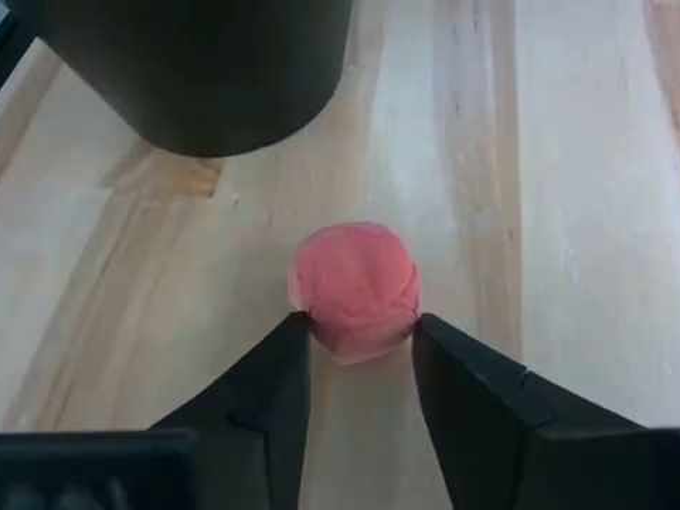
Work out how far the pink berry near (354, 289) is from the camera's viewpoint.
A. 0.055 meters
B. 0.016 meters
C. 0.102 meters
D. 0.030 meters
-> C
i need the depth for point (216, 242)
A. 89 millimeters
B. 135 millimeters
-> B
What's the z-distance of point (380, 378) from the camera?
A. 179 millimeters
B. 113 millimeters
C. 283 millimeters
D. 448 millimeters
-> B
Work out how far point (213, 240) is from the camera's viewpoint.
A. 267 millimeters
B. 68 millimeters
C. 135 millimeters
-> C
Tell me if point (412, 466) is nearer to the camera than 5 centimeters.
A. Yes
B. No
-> B
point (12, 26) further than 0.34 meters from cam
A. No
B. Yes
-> A
